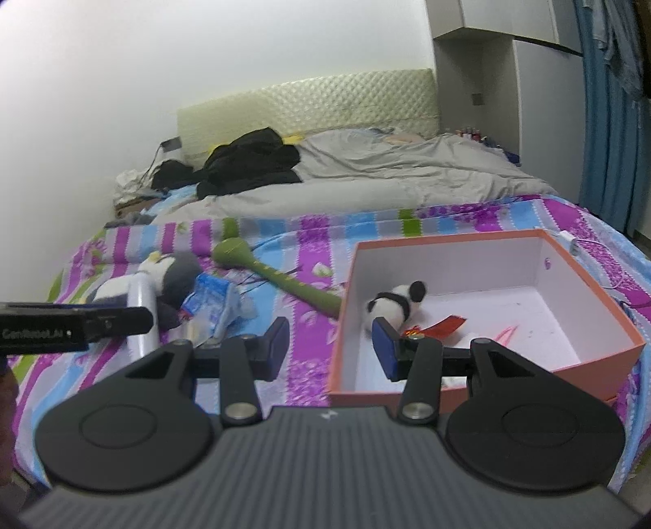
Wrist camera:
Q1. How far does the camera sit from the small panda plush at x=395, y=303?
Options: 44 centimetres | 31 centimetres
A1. 44 centimetres

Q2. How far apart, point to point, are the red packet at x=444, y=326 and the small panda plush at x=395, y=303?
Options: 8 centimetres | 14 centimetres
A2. 8 centimetres

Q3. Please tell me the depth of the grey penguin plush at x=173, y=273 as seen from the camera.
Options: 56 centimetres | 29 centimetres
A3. 56 centimetres

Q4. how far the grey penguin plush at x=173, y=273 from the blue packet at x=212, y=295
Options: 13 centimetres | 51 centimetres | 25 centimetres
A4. 13 centimetres

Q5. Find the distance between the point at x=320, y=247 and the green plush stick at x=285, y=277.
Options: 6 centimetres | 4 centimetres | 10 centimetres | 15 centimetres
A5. 15 centimetres

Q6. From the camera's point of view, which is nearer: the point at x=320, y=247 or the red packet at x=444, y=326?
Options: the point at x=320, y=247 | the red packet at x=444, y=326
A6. the red packet at x=444, y=326

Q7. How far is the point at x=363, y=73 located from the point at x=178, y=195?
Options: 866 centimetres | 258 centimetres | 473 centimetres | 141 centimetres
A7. 141 centimetres

